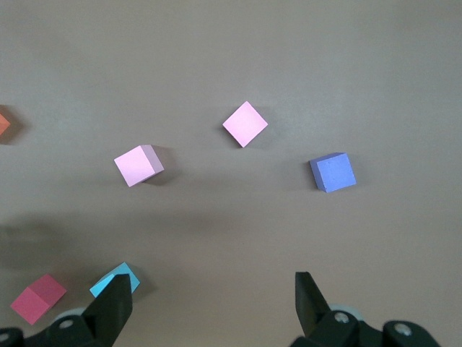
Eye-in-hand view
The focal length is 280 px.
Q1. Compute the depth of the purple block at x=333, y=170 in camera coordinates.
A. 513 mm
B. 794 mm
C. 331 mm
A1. A

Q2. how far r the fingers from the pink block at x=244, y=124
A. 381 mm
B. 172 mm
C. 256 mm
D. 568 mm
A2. A

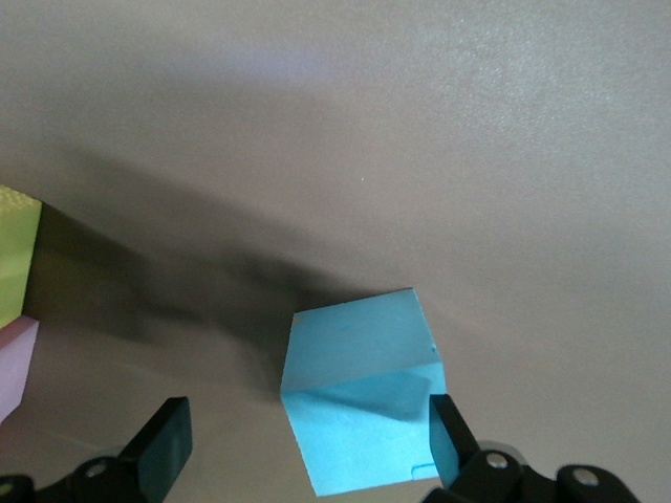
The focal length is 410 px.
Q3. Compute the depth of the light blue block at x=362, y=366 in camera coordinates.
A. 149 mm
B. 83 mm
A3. A

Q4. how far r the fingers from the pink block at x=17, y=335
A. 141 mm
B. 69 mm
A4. A

